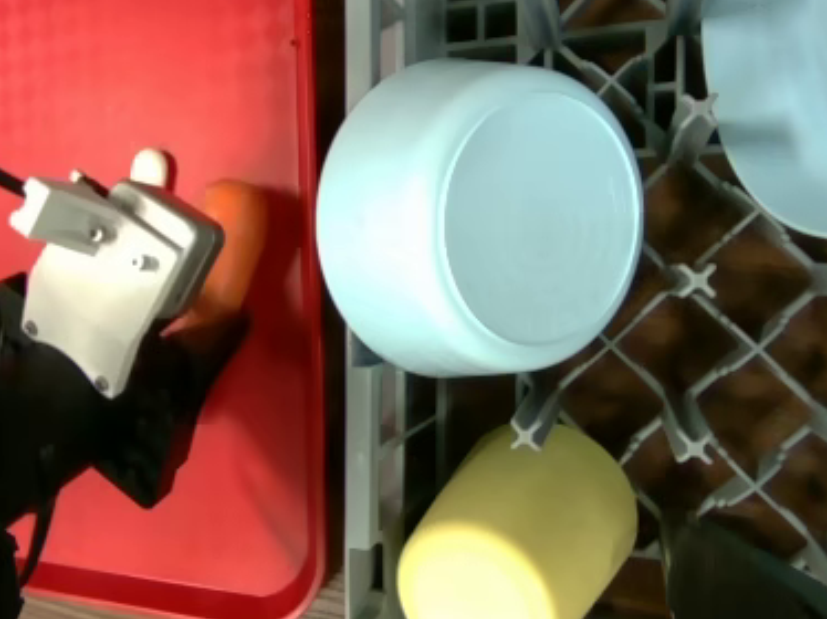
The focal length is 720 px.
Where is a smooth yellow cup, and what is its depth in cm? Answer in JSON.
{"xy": [527, 531], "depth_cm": 23.4}
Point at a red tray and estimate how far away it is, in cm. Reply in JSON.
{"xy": [98, 29], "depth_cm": 41.1}
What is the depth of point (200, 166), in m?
0.389
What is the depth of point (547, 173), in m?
0.227
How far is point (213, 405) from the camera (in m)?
0.390
